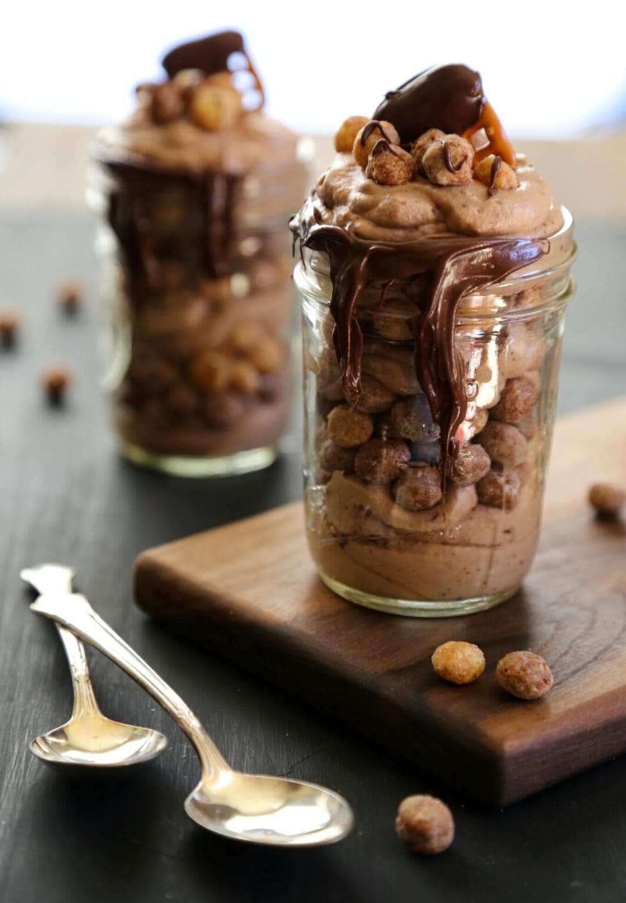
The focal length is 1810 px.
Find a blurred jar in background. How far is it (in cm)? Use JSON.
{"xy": [197, 266], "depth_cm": 62.4}
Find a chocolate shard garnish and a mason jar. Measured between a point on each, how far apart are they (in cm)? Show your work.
Chocolate shard garnish: at (435, 102), depth: about 48.4 cm
Mason jar: at (400, 441), depth: about 48.7 cm
Difference in the image plane: about 9.1 cm
Depth difference = 48.7 - 48.4 = 0.3 cm
Distance = sqrt(difference in the image plane^2 + depth difference^2) = sqrt(9.1^2 + 0.3^2) = 9.1 cm
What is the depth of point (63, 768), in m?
0.463
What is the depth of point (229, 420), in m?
0.645
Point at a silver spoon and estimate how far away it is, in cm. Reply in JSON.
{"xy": [217, 779], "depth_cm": 45.6}
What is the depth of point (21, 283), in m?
0.851
